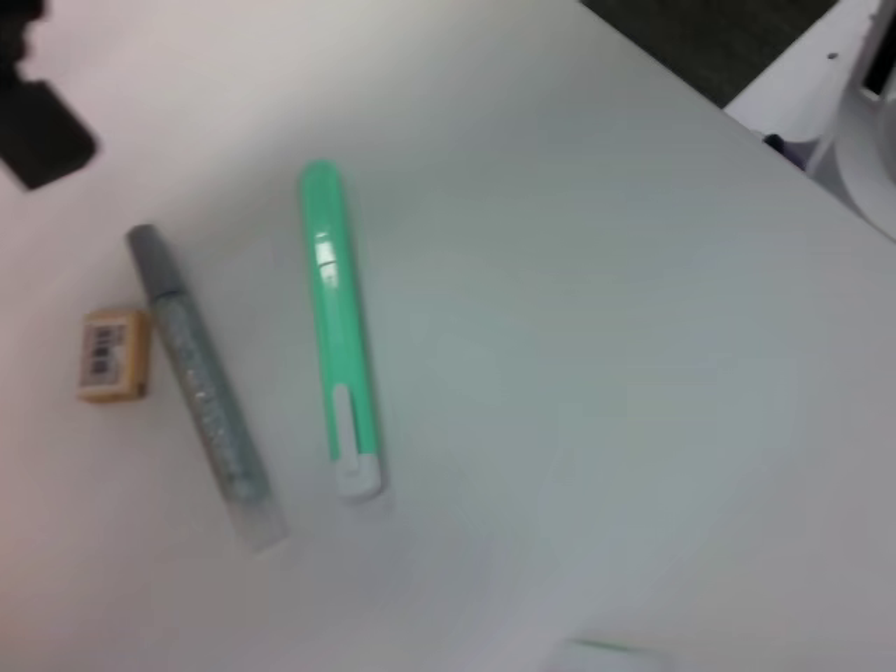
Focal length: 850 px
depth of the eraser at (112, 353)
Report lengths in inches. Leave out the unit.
12.2
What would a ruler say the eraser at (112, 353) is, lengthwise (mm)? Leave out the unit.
34
